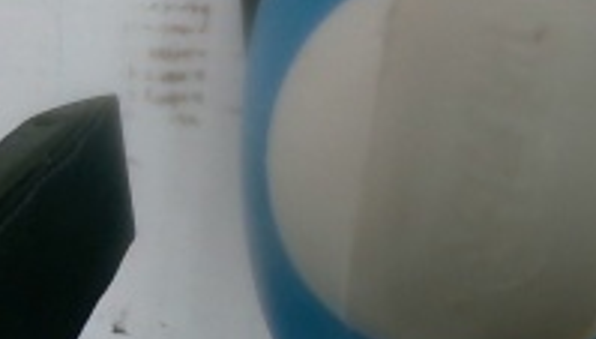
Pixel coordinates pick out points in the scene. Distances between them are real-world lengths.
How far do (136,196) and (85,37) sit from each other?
84mm

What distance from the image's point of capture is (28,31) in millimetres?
335

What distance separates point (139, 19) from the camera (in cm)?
32.4

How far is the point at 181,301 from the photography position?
0.346 metres

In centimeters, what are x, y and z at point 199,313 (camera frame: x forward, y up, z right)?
(34.6, -7.3, -5.0)

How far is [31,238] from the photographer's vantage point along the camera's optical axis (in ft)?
0.288

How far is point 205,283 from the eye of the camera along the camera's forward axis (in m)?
0.342

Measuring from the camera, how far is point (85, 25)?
0.329 metres

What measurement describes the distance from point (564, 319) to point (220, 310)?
1.012 feet

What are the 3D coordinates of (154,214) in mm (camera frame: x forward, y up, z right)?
(340, -22, -72)

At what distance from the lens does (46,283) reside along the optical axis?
0.092 meters

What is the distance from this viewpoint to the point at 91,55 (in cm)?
33.1
